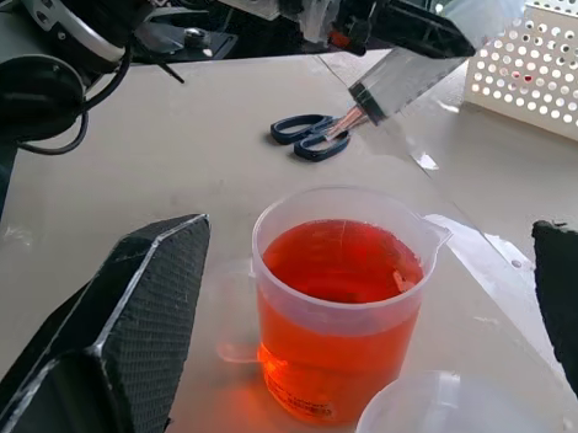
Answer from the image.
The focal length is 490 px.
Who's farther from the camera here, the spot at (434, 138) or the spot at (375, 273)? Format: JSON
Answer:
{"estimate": "spot at (434, 138)"}
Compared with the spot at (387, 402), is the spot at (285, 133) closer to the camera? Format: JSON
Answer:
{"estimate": false}
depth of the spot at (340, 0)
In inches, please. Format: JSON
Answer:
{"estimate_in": 12.5}
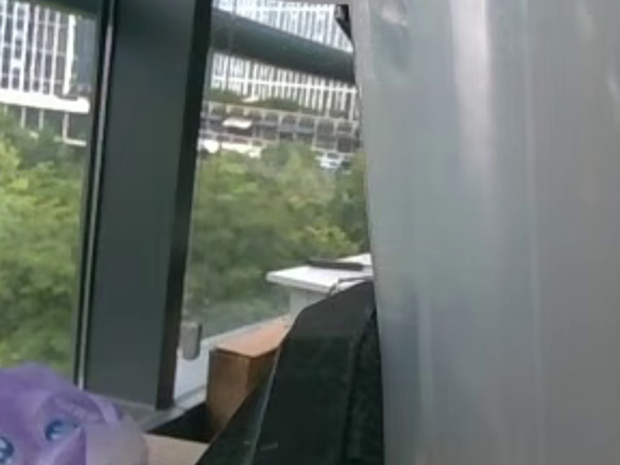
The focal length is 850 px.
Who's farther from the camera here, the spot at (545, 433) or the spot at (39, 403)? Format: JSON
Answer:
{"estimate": "spot at (39, 403)"}
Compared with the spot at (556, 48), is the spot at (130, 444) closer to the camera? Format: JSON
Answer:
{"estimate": false}
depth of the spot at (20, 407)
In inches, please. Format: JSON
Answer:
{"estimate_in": 20.0}
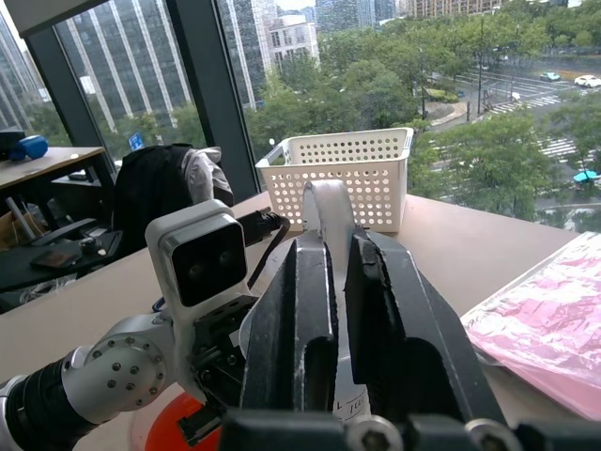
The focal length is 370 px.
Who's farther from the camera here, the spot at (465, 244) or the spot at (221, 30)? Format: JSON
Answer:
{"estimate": "spot at (221, 30)"}
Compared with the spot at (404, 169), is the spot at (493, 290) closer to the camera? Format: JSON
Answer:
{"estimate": true}
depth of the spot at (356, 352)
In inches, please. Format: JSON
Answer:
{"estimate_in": 3.1}
